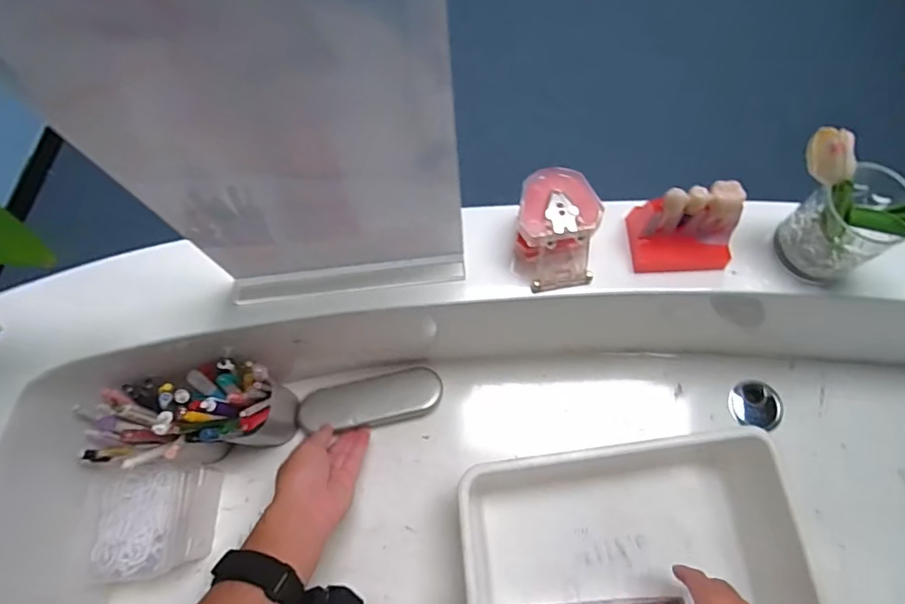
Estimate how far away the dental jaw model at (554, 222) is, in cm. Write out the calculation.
Opposite edges: (564, 167), (545, 291)
True span ~ 11.5 cm
Span in the image = sqrt((564 - 545)**2 + (291 - 167)**2) = 125 px
Focal length ~ 500 px
Depth = focal length * true span / span in the image = 500 * 11.5 / 125 = 46.0 cm
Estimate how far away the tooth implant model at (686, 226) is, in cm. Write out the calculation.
Opposite edges: (625, 218), (740, 218)
True span ~ 10.5 cm
Span in the image = 740 - 625 = 115 px
Depth = focal length * true span / span in the image = 500 * 10.5 / 115 = 45.7 cm
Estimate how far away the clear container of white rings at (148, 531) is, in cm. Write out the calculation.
Opposite edges: (95, 524), (215, 523)
True span ~ 12.7 cm
Span in the image = sqrt((215 - 95)**2 + (524 - 523)**2) = 120 px
Depth = focal length * true span / span in the image = 500 * 12.7 / 120 = 52.9 cm
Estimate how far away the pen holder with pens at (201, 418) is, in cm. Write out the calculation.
Opposite edges: (85, 432), (298, 400)
True span ~ 23.1 cm
Span in the image = sqrt((298 - 85)**2 + (432 - 400)**2) = 215 px
Depth = focal length * true span / span in the image = 500 * 23.1 / 215 = 53.7 cm
